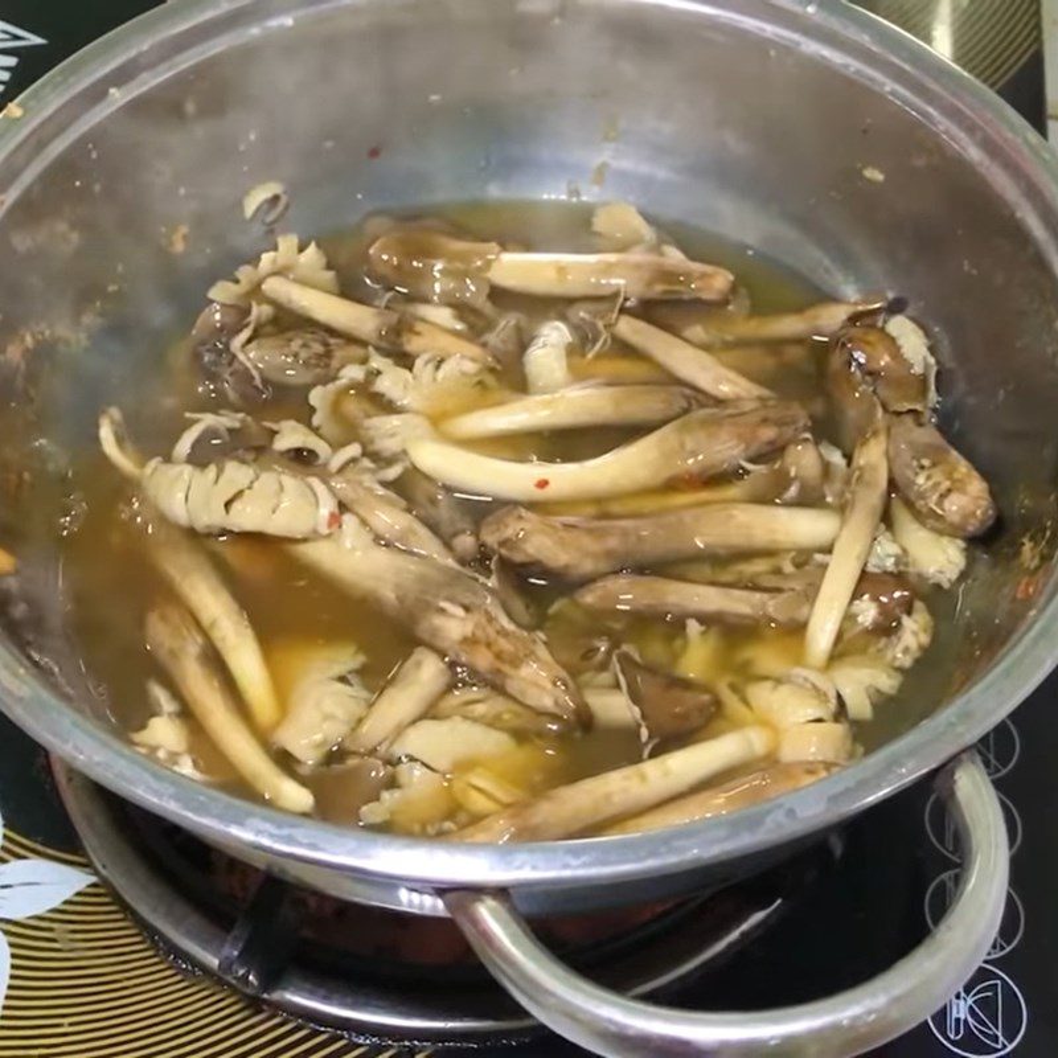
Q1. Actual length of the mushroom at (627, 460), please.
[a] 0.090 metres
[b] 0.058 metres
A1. [a]

